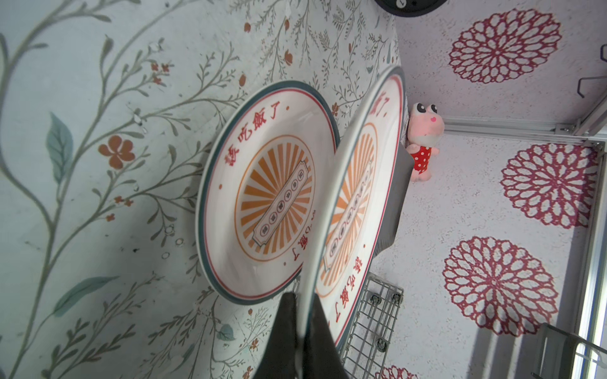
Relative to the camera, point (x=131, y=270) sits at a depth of 13.7 centimetres.
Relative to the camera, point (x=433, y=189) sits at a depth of 65.2 centimetres.
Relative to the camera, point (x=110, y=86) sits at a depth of 11.2 centimetres.
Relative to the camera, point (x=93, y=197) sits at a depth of 11.5 centimetres.
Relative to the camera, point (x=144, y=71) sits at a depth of 12.2 centimetres.
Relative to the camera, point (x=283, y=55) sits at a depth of 19.9 centimetres.
